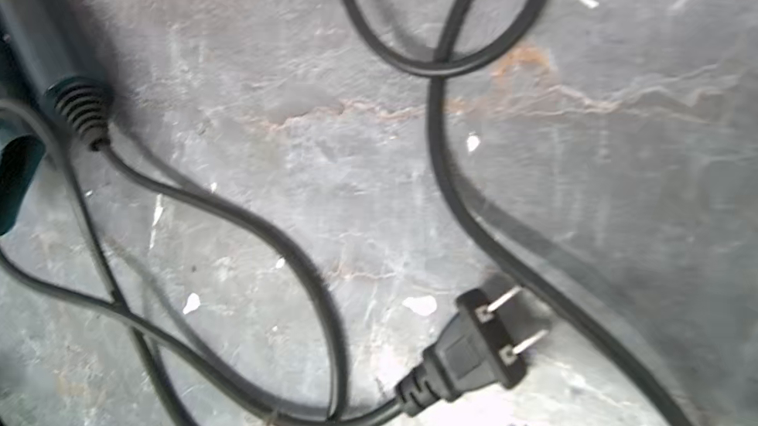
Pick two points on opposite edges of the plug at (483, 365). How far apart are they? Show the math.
Real size ≈ 2.5 cm
Edges: (439, 335), (513, 386)
Apparent size = √((513 − 439)² + (386 − 335)²) = 90 px
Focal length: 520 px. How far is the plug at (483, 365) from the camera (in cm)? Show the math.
Depth = focal length × real size / apparent size = 520 × 2.5 / 90 = 14.4 cm
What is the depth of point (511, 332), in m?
0.16
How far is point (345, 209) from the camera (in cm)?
19.5
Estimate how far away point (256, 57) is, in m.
0.22
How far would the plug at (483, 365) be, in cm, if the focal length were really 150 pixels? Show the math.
Depth = focal length × real size / apparent size = 150 × 2.5 / 90 = 4.2 cm
